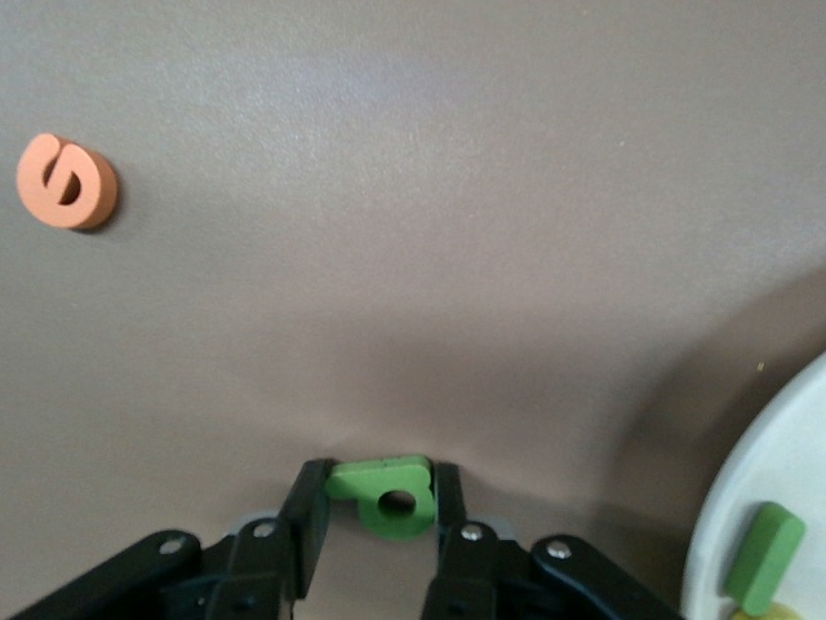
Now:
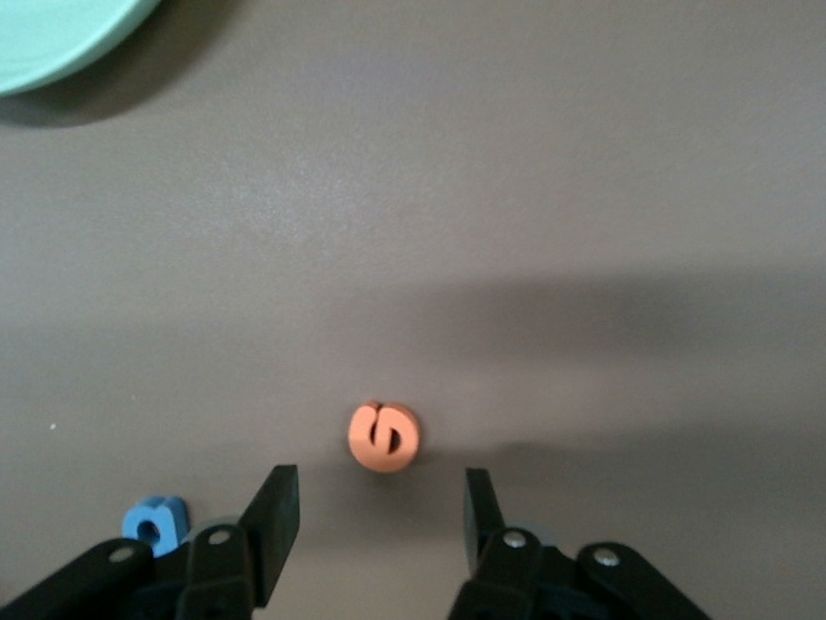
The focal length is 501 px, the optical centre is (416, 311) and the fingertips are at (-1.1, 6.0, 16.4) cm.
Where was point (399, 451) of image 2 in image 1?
[74, 204]
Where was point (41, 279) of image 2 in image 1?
out of view
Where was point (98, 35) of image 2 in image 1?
out of view
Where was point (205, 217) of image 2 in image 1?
out of view
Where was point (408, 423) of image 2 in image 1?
[94, 171]
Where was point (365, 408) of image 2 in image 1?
[48, 137]
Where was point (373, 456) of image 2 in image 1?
[41, 200]
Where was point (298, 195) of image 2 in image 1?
out of view
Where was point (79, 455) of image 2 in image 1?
out of view
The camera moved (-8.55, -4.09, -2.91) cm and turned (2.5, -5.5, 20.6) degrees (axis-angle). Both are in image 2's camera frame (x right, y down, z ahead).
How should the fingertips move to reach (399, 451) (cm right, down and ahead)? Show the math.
Match in image 1: (74, 204)
Lens distortion: small
Without the rotation = (74, 204) rotated by (-2.5, 5.5, -20.6) degrees = (130, 342)
Disparity in x = 130 − 399 = -269 px
Pixels from centre = 130 − 416 = -286 px
Depth = (focal length × move right − pixels from centre × move ahead) / disparity = (501 × (-8.55) − (-286) × (-2.91)) / (-269) = (-4283.55 − 832.26) / (-269) = -5115.81 / (-269) = 19.0 cm
Right of the camera = (x − centre x) × depth / focal length = (399 − 416) × 19.0 / 501 = -0.6 cm
Down from the camera = (y − centre y) × depth / focal length = (451 − 311) × 19.0 / 501 = 5.3 cm
Offset = (right, down, depth) − fingertips = (-0.6, 5.3, 19.0) − (-1.1, 6.0, 16.4) = (0.5, -0.7, 2.6) cm
Between the fingers? no
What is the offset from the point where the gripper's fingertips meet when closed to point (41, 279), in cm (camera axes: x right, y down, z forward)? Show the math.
Match in image 1: out of view, so can't triangulate
Depth by eye ≈ 20.2 cm
Right of the camera ≈ -15.3 cm
Down from the camera ≈ -1.3 cm
Offset = (right, down, depth) − fingertips = (-15.3, -1.3, 20.2) − (-1.1, 6.0, 16.4) = (-14.2, -7.3, 3.8) cm
Between the fingers? no
